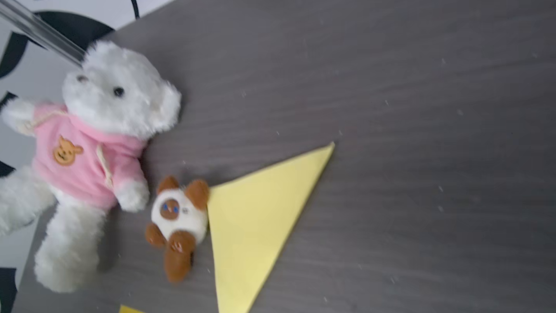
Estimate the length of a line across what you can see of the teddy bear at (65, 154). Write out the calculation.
Real span ≈ 22.6 cm
Opposite edges: (0, 114), (145, 204)
Span in pixels = sqrt((145 - 0)^2 + (204 - 114)^2) = 171 px
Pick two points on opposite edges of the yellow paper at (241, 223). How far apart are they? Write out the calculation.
Real span ≈ 9.0 cm
Opposite edges: (207, 206), (283, 245)
Span in pixels = sqrt((283 - 207)^2 + (245 - 206)^2) = 85 px
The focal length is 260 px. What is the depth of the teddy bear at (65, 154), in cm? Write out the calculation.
Distance = focal length * real span / span in pixels = 260 * 22.6 / 171 = 34.4 cm
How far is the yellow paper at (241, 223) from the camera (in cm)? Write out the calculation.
Distance = focal length * real span / span in pixels = 260 * 9.0 / 85 = 27.5 cm
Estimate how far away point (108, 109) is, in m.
0.32
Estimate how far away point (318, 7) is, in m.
0.30
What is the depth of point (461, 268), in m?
0.18
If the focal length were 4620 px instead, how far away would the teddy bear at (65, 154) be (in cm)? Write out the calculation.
Distance = focal length * real span / span in pixels = 4620 * 22.6 / 171 = 610.6 cm
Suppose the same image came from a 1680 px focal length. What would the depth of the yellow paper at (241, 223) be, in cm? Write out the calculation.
Distance = focal length * real span / span in pixels = 1680 * 9.0 / 85 = 177.9 cm
